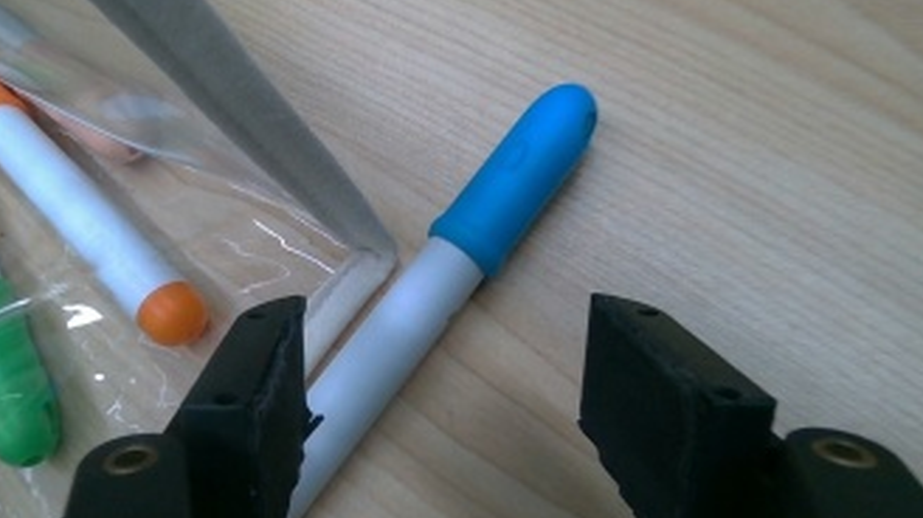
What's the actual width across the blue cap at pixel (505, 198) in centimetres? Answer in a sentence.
The breadth of the blue cap at pixel (505, 198) is about 1.5 centimetres.
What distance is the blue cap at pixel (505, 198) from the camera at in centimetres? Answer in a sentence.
The range from the camera to the blue cap at pixel (505, 198) is 12.6 centimetres.
